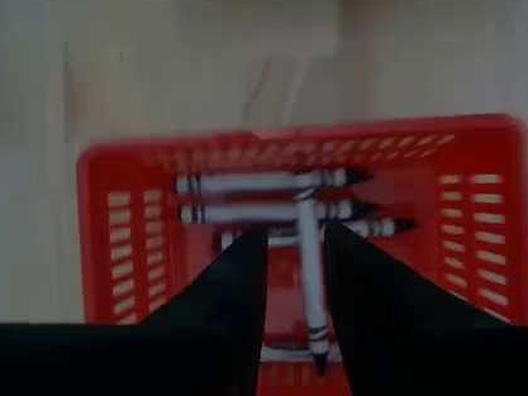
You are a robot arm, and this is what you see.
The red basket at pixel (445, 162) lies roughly 10 centimeters from the fingertips.
